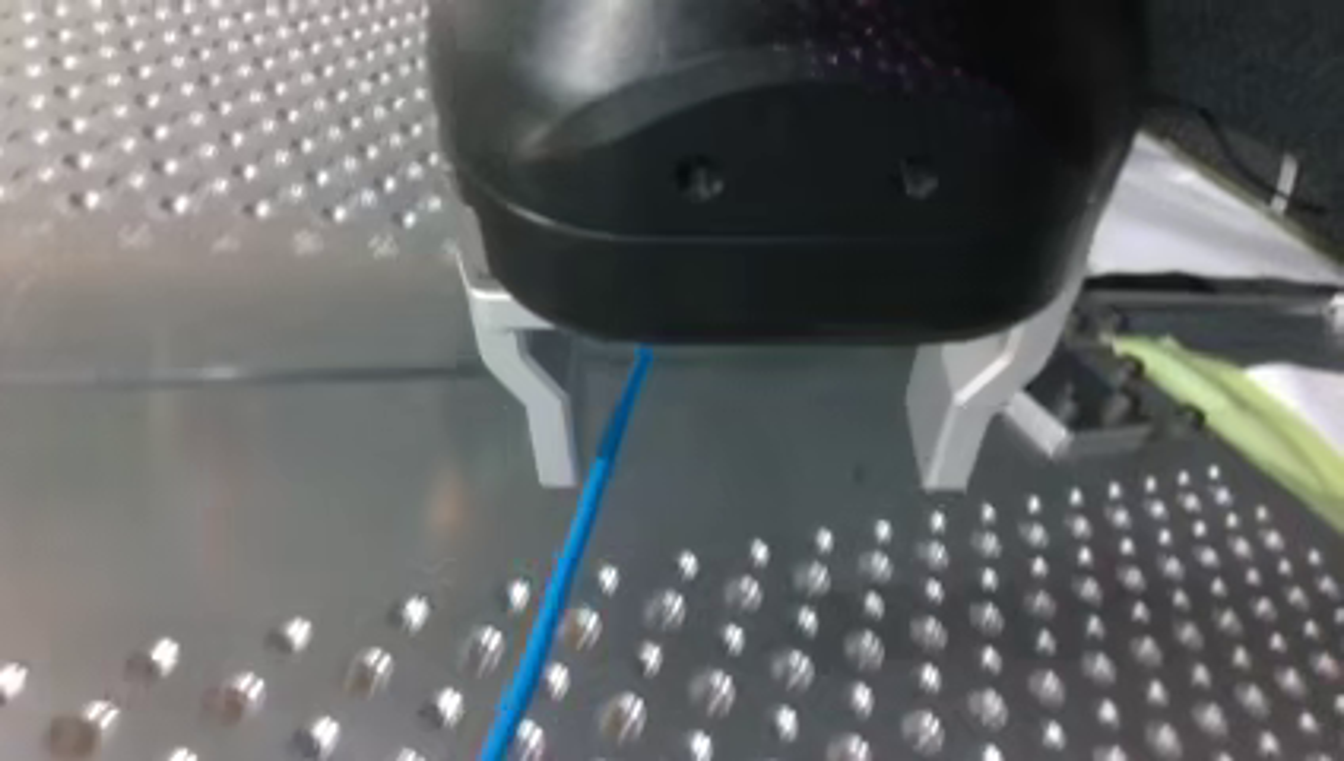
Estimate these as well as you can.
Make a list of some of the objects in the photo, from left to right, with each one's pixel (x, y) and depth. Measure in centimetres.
1. white paper sheet: [1164, 214]; 63.6 cm
2. yellow-green fabric: [1266, 432]; 36.5 cm

